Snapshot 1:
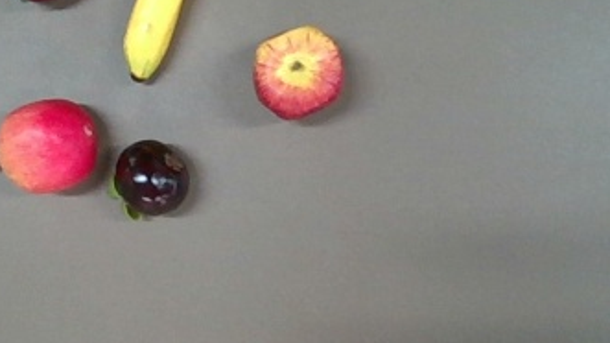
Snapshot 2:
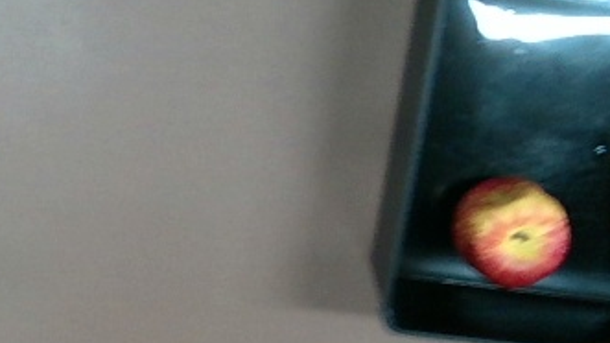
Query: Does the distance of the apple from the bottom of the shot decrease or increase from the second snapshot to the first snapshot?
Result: increase
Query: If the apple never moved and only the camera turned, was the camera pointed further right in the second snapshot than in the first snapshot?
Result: no
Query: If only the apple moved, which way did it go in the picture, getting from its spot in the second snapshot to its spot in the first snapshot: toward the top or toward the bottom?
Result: toward the top
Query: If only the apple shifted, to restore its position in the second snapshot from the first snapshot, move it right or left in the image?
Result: right
